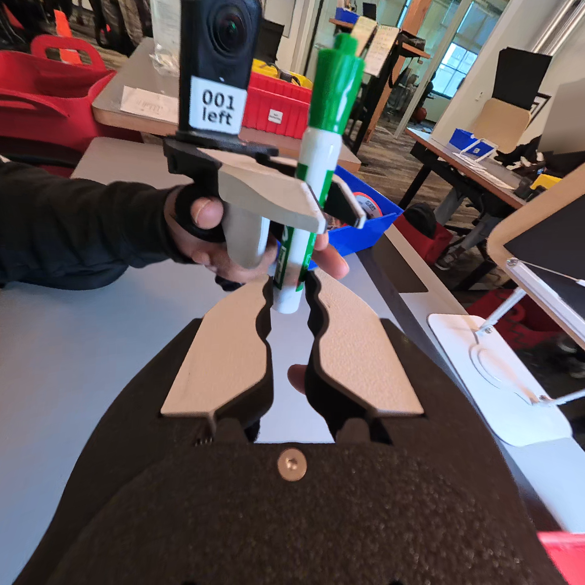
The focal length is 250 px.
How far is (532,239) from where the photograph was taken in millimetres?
357

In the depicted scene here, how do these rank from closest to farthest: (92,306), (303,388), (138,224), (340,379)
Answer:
(340,379)
(303,388)
(138,224)
(92,306)

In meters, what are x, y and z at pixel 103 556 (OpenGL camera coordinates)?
(-0.030, -0.042, -0.039)

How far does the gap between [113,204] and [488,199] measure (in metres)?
1.908

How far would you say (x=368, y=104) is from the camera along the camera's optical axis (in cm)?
298.2

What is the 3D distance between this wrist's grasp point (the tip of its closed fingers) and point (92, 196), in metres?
0.239

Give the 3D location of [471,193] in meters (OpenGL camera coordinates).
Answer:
(1.151, 0.639, -1.581)

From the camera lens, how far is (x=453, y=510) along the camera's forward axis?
43mm

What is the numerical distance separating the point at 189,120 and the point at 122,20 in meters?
3.438

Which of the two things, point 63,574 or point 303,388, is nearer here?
point 63,574

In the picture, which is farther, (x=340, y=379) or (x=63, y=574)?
(x=340, y=379)

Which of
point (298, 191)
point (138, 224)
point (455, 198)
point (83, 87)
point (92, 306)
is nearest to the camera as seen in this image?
point (298, 191)

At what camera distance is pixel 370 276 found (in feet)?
1.696

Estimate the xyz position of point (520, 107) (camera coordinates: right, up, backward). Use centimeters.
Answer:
(133.2, 108.4, -143.5)

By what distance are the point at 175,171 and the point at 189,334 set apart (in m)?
0.097

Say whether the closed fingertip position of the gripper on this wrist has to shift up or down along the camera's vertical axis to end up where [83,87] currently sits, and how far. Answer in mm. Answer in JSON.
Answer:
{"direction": "up", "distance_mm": 656}

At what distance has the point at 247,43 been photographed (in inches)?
6.14

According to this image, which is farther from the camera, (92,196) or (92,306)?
(92,306)

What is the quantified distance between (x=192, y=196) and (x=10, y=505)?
0.276 meters

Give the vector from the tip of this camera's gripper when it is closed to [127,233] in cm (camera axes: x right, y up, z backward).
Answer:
(-16.2, 4.9, -9.9)

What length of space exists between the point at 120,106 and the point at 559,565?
3.561 feet

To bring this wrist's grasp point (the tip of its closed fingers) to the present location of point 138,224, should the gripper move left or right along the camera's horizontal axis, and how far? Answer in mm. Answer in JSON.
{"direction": "left", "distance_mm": 147}

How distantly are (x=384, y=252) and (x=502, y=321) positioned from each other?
1324mm

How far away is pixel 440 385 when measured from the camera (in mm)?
69

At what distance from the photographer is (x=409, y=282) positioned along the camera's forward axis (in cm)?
54.0

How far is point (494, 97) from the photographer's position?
1.558 m

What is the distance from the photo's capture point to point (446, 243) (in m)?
1.945
